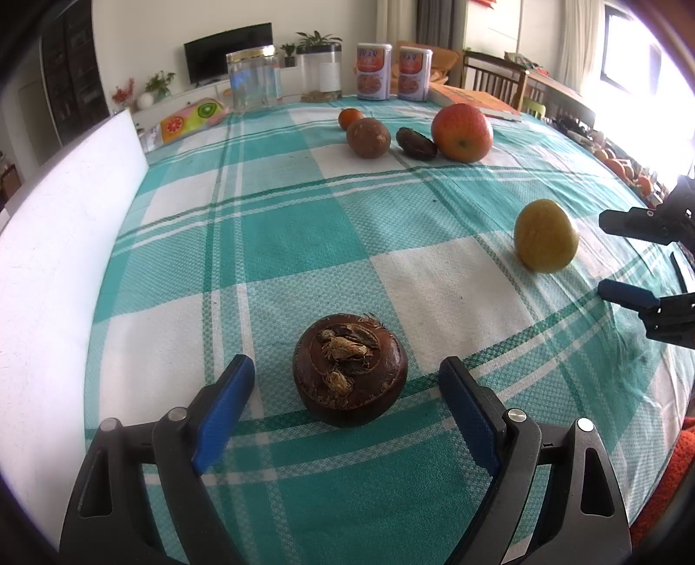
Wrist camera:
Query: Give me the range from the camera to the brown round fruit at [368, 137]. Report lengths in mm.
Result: Close to 215 mm.
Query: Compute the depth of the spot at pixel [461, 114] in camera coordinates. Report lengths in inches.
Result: 8.1 in from the camera.
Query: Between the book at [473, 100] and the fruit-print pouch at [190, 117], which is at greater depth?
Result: My answer is the book.
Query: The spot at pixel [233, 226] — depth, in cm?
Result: The depth is 18.1 cm.
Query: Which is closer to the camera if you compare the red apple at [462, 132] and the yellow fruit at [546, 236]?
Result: The yellow fruit is closer.
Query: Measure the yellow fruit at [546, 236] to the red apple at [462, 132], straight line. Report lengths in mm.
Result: About 148 mm, straight-line.
